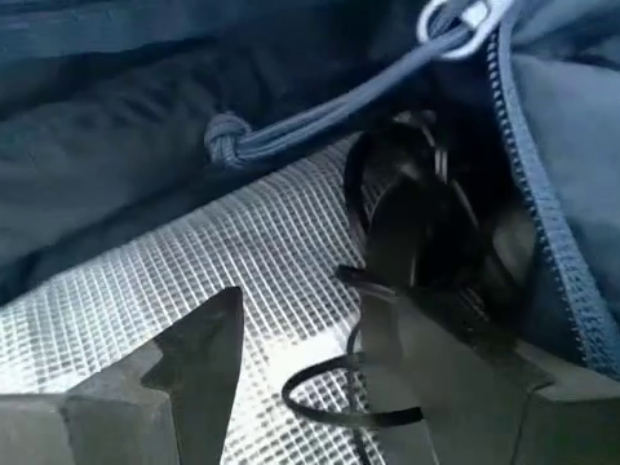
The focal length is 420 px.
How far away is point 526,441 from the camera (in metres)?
0.060

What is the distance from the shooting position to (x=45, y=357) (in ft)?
0.515

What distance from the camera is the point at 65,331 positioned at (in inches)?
6.35

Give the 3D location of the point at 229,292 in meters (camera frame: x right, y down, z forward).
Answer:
(-0.019, 0.014, 0.097)

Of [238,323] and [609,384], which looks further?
[238,323]

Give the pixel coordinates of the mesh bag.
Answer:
(106, 337)

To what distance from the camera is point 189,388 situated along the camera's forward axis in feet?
0.201

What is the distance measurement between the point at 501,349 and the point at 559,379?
11mm

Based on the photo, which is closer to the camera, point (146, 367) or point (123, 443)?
point (123, 443)

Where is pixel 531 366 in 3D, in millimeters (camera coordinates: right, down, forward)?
(34, 21, 67)

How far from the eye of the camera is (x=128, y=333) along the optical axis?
0.531ft

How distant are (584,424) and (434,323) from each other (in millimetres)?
36

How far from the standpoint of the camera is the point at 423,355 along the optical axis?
0.300 feet

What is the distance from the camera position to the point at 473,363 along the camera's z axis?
7.3 centimetres

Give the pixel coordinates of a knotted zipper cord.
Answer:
(225,136)

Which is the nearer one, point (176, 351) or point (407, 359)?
point (176, 351)

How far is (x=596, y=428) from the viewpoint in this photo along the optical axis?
49mm
